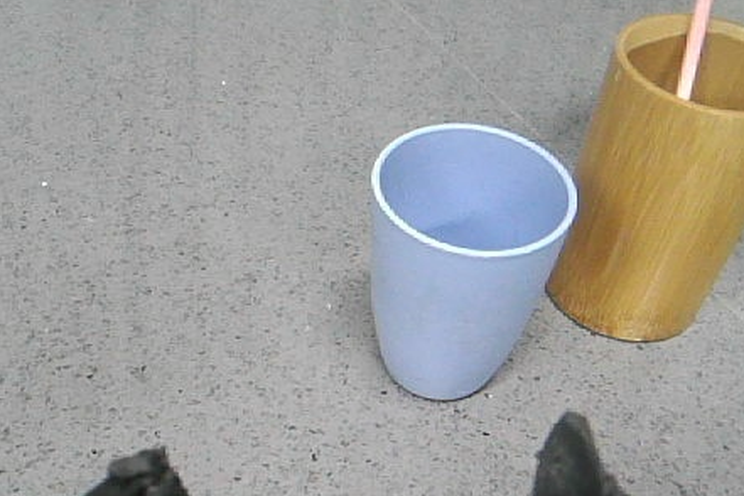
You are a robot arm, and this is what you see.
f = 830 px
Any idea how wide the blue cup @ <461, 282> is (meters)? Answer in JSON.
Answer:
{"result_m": 0.071}
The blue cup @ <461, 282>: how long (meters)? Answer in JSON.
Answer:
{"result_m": 0.114}
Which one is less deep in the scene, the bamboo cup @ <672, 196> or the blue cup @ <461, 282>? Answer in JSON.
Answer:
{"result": "blue cup"}
